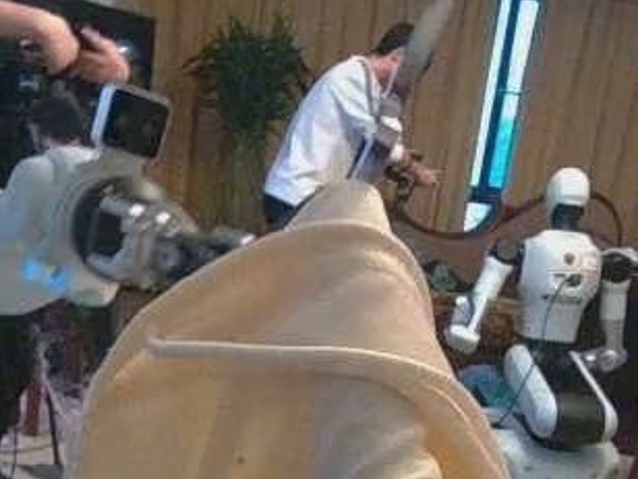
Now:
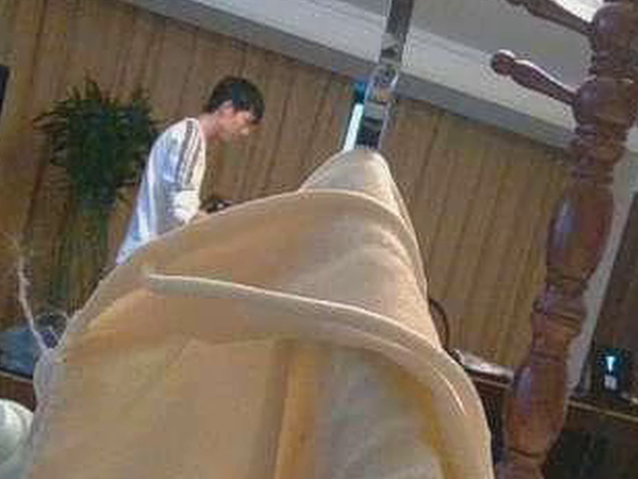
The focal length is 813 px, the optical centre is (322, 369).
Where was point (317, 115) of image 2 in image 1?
[462, 15]
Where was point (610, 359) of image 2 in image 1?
out of view
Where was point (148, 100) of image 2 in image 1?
[290, 28]
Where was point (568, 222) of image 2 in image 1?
out of view
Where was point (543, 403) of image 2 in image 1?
out of view
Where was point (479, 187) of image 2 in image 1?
out of view
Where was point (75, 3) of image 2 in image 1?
out of view
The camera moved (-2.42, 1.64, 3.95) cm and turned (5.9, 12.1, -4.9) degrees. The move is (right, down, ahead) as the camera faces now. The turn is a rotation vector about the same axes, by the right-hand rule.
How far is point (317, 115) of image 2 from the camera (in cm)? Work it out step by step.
In image 1: (462, 15)
Lens distortion: small
Without the rotation = (462, 15) rotated by (-5.9, -12.1, 4.9) degrees = (312, 121)
Disparity in y = 121 - 115 = 6 px, too small to triangulate
Estimated depth: about 511.1 cm
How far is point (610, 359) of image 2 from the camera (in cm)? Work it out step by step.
In image 1: out of view, so can't triangulate
Estimated depth: about 380.7 cm
